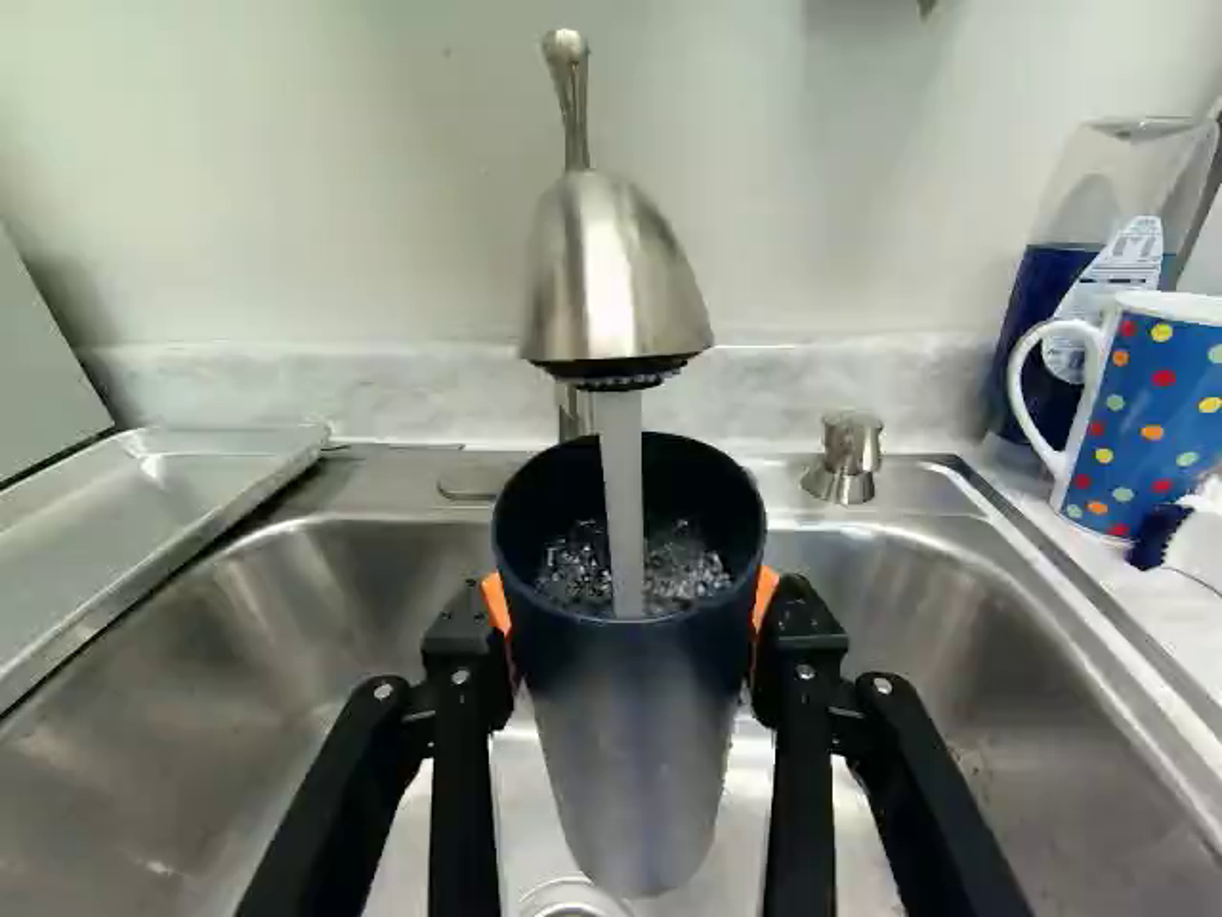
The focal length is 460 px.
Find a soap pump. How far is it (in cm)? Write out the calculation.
Location: (842, 461)
Opposite edges: (833, 501), (854, 413)
Span in pixels = √((854 − 833)² + (501 − 413)²) = 90 px
Actual span ≈ 6.6 cm
Distance from the camera = focal length × actual span / span in pixels = 460 × 6.6 / 90 = 33.7 cm
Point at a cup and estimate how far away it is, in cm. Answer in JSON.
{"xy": [627, 765], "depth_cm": 12.1}
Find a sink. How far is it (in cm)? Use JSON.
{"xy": [209, 671], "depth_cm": 30.4}
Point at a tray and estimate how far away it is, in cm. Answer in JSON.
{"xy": [144, 509], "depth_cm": 37.7}
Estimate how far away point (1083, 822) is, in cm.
20.2
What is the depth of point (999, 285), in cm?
37.5
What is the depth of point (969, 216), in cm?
35.2
